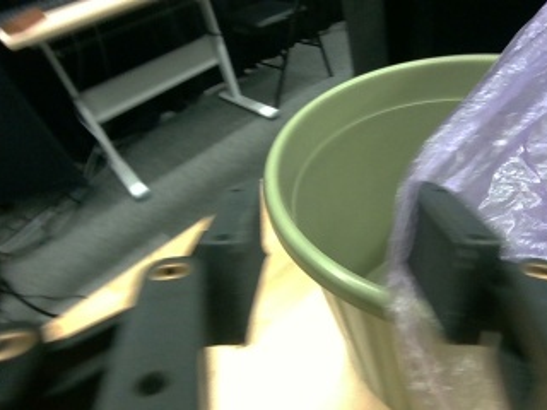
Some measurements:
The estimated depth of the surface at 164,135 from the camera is 2.10 m.
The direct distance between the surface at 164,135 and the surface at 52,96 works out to 0.54 m.
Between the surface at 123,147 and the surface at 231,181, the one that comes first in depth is the surface at 231,181.
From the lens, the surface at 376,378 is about 0.24 m away.
